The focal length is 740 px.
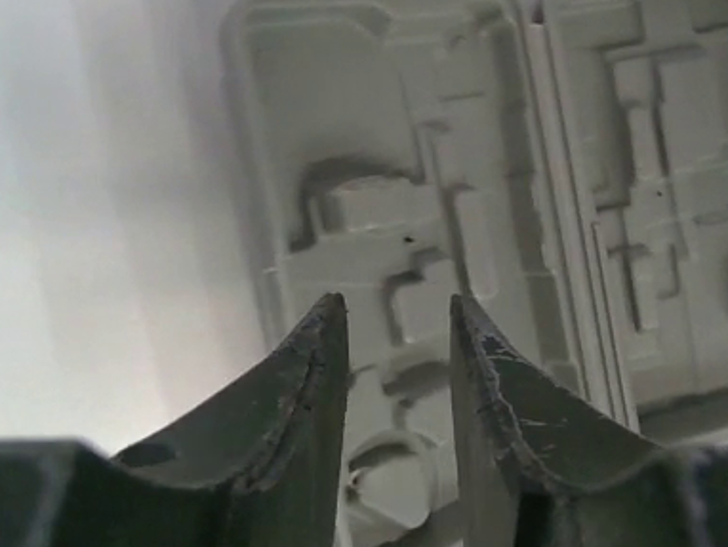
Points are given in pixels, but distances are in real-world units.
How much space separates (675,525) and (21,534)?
2.9cm

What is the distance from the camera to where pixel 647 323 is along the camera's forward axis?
0.30 m

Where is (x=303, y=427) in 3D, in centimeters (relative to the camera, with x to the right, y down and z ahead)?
(-0.7, 1.7, 8.6)

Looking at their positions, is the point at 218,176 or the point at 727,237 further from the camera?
the point at 727,237

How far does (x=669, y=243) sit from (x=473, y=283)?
3.90 inches

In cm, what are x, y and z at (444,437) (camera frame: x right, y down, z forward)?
(2.9, 5.8, 26.9)

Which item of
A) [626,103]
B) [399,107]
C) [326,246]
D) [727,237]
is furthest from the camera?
[727,237]

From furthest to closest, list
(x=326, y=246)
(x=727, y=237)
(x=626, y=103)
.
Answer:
(x=727, y=237), (x=626, y=103), (x=326, y=246)

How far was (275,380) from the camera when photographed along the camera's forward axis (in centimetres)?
10.2

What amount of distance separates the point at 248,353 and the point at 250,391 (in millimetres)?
172

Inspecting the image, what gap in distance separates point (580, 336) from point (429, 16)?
0.450 feet

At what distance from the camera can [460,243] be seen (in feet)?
0.90

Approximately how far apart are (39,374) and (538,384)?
195 millimetres

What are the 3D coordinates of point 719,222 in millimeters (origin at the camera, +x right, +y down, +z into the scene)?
(155, -22, 312)

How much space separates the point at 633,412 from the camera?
0.30 m

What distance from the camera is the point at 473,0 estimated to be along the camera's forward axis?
268mm

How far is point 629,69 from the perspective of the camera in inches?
11.42

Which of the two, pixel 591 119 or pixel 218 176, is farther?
pixel 591 119

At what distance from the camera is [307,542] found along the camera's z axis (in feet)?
0.28

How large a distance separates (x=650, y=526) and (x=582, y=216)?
259mm

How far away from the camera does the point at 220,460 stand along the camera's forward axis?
0.07 metres

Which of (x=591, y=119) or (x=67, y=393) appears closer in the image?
(x=67, y=393)

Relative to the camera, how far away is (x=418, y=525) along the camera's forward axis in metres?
0.27
